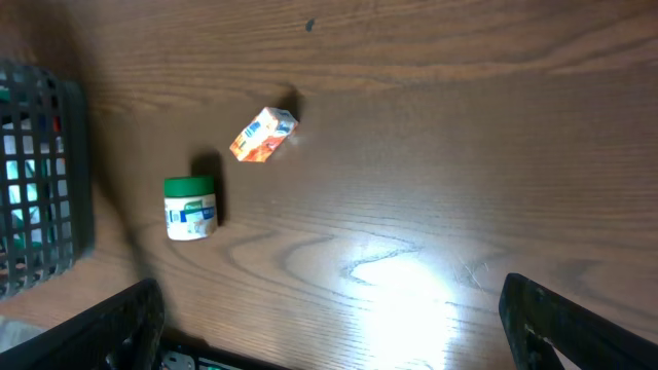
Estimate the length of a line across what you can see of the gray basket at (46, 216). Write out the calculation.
Real size: about 34.6 cm
Opposite edges: (46, 71), (46, 280)
Size in pixels = 280 - 71 = 209 px
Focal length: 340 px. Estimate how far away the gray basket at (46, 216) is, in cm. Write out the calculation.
Depth = focal length * real size / size in pixels = 340 * 34.6 / 209 = 56.3 cm
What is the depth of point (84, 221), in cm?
59.6
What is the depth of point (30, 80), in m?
0.51
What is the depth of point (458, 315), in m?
0.38
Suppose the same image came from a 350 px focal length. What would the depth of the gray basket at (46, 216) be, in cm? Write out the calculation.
Depth = focal length * real size / size in pixels = 350 * 34.6 / 209 = 57.9 cm
